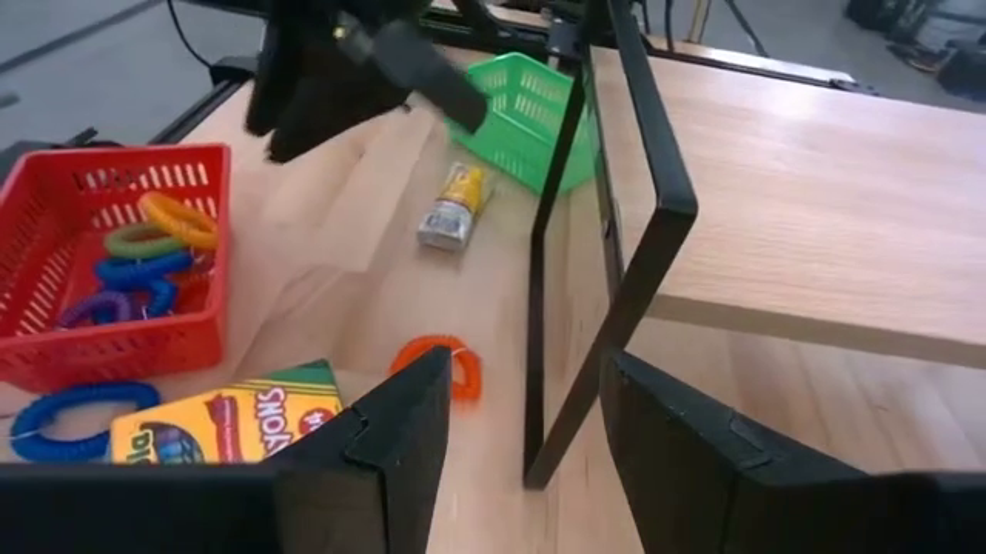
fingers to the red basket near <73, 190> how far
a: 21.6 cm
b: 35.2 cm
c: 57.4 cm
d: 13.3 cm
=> b
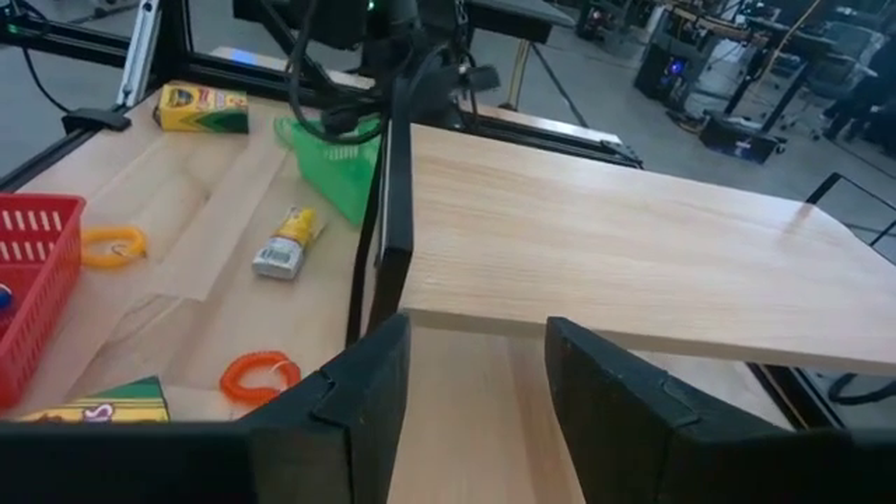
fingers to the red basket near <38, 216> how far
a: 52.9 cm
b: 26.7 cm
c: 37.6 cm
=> c
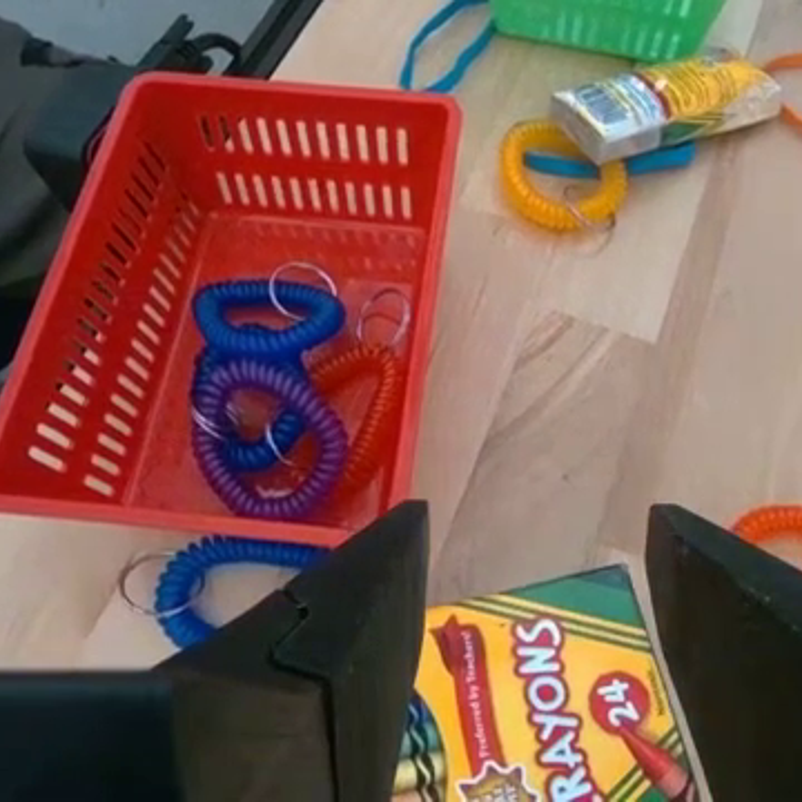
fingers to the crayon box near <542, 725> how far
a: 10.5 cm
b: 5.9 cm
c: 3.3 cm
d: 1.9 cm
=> a
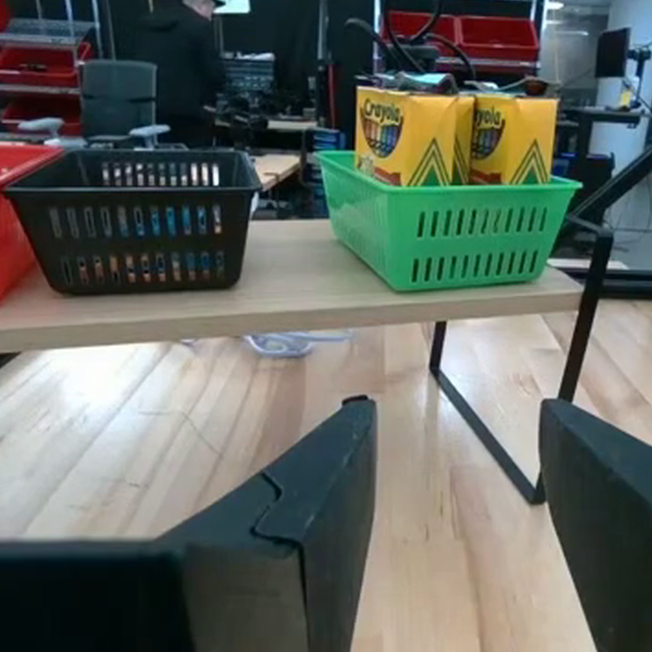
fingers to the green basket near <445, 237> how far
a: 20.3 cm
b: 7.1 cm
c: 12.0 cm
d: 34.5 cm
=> a
